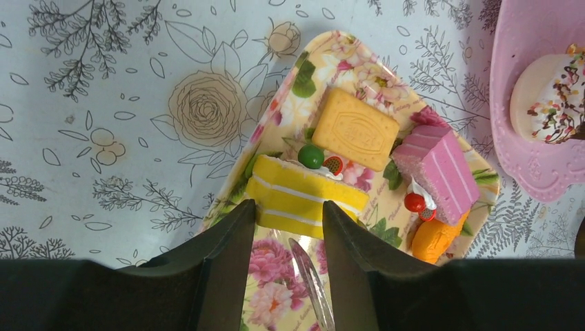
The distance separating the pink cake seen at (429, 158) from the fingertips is 3.8in.
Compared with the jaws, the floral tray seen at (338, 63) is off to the right.
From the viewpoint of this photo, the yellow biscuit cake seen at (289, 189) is 5.7in away.
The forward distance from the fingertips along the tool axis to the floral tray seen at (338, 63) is 3.0in.
